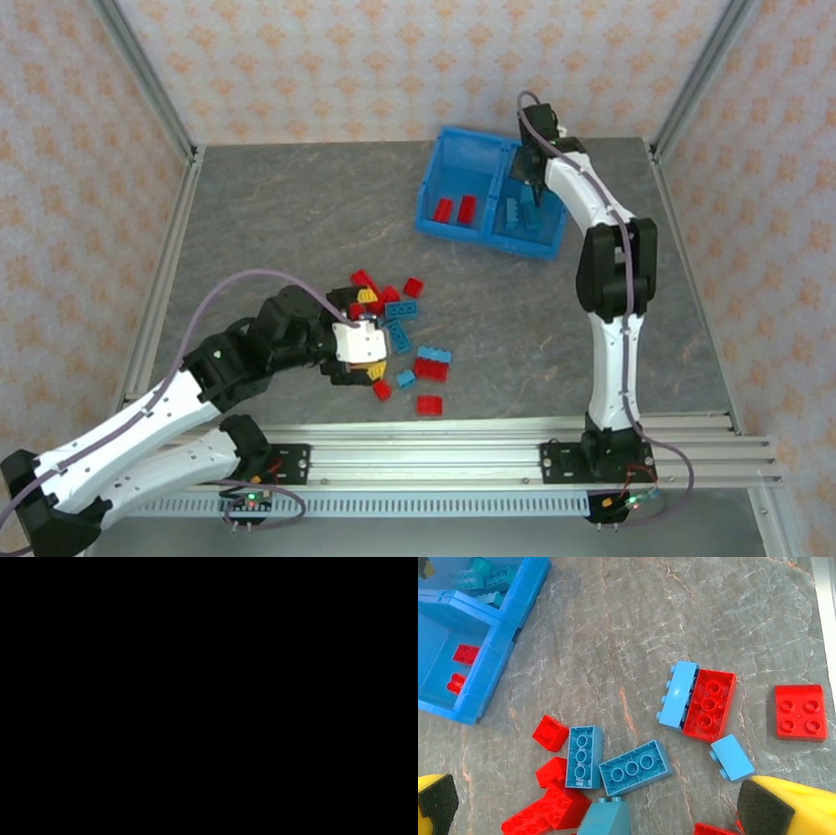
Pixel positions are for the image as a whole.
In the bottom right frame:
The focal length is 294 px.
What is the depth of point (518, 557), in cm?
51.1
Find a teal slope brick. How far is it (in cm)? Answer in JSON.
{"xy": [605, 824], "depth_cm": 25.3}
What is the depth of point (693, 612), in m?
0.33
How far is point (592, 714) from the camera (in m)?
0.35
